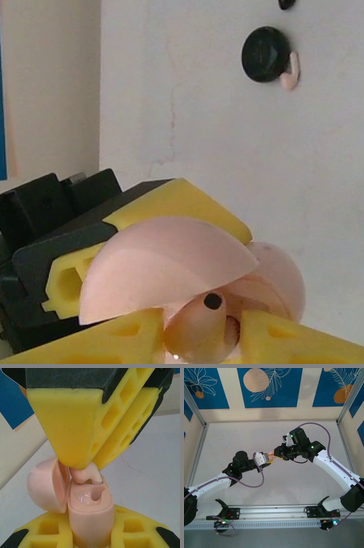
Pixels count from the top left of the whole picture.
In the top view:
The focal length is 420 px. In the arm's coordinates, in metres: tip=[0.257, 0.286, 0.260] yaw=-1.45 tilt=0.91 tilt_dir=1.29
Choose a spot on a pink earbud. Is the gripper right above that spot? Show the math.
Pink earbud: at (207, 333)
Going straight down, the gripper lands at: (205, 328)
Offset right in the image ≈ 0.008 m
Offset up in the image ≈ 0.004 m
Image right, in the arm's axes = (cos(yaw), sin(yaw)) = (cos(-1.45), sin(-1.45)) = (0.121, -0.993)
Image up, in the arm's axes = (-sin(yaw), cos(yaw)) = (0.993, 0.121)
Move = offset right · image right + offset up · image up = 0.008 · (0.121, -0.993) + 0.004 · (0.993, 0.121) = (0.005, -0.007) m
Goal = tip + move = (0.257, 0.286) + (0.005, -0.007) = (0.262, 0.279) m
Length of the move = √(0.005² + (-0.007)²) = 0.009 m
Lined up (within 0.02 m)? 0.009 < 0.02, so yes
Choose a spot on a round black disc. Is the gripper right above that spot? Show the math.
Round black disc: at (266, 54)
Going straight down, the gripper lands at: (205, 328)
Offset right in the image ≈ -0.187 m (measured in the arm's xy plane; from this camera angle, the point appears right of the landing spot)
Offset up in the image ≈ 0.102 m
Image right, in the arm's axes = (cos(yaw), sin(yaw)) = (cos(-1.45), sin(-1.45)) = (0.121, -0.993)
Image up, in the arm's axes = (-sin(yaw), cos(yaw)) = (0.993, 0.121)
Move = offset right · image right + offset up · image up = -0.187 · (0.121, -0.993) + 0.102 · (0.993, 0.121) = (0.079, 0.198) m
Goal = tip + move = (0.257, 0.286) + (0.079, 0.198) = (0.336, 0.484) m
Length of the move = √(0.079² + 0.198²) = 0.213 m
Lined up (within 0.02 m)? 0.213 ≥ 0.02, so no
